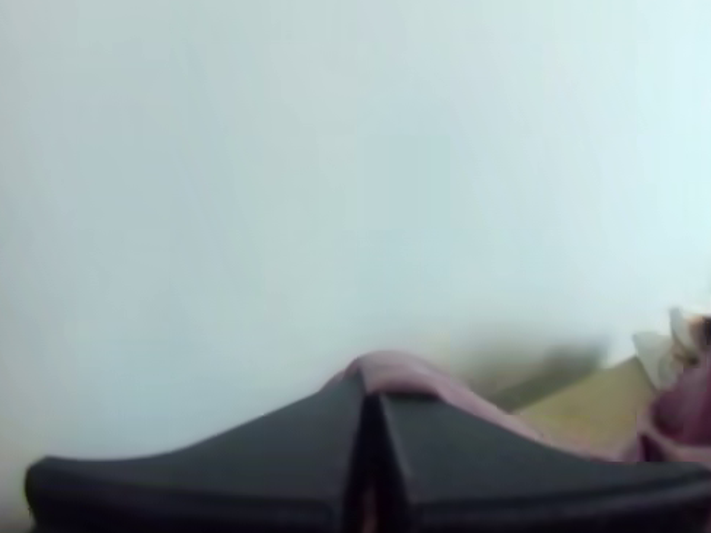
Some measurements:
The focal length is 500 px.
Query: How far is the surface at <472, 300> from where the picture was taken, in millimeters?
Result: Roughly 653 mm
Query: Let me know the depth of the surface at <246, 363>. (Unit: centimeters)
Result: Roughly 56.1 cm
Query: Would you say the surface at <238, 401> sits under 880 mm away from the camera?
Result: Yes
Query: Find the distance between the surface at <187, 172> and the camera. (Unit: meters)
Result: Roughly 0.467 m
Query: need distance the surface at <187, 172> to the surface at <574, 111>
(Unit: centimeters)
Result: Roughly 49.5 cm
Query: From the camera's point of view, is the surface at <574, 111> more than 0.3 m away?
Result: Yes
